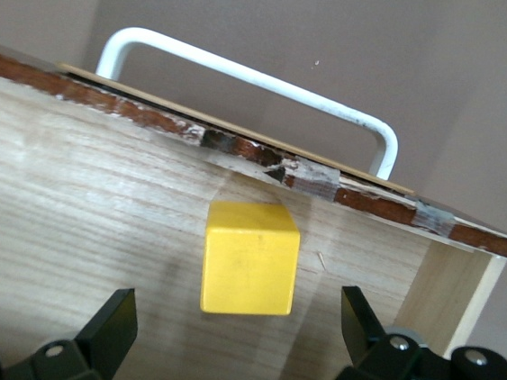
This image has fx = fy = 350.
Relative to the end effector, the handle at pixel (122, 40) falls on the left.
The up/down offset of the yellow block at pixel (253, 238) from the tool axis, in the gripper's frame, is 1 in up.
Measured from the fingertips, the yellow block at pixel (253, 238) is 1 in away.
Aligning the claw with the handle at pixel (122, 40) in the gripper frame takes 2 in left and 5 in up.
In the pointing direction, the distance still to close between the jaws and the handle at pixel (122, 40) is 1 in.
